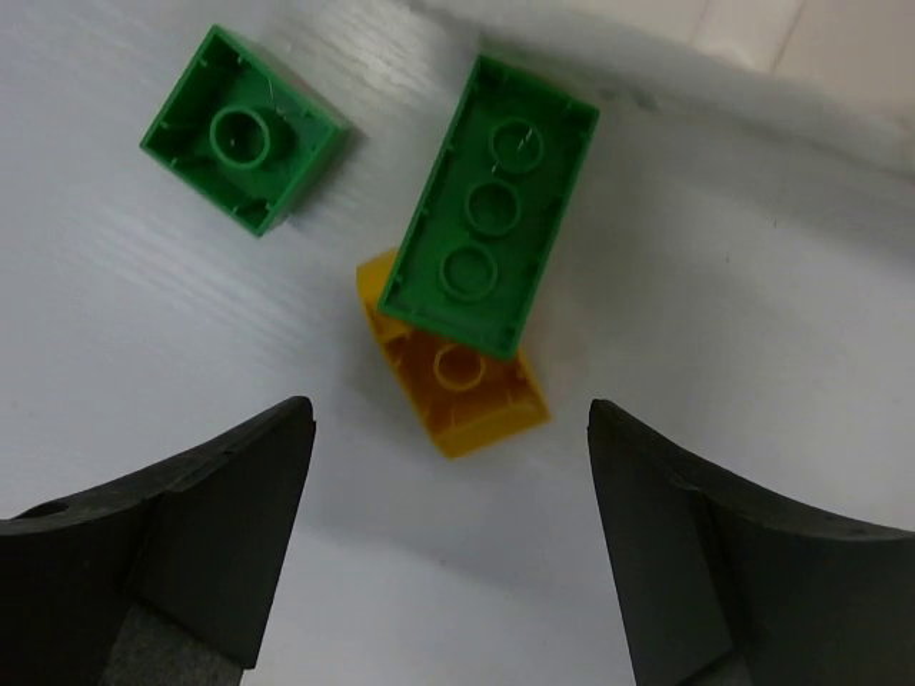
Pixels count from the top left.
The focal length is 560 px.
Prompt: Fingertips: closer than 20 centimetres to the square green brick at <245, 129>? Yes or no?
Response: yes

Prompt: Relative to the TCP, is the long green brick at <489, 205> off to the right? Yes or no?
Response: yes

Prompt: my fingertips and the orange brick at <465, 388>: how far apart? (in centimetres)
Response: 1 centimetre

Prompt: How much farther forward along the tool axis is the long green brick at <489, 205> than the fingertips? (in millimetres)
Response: 24 millimetres

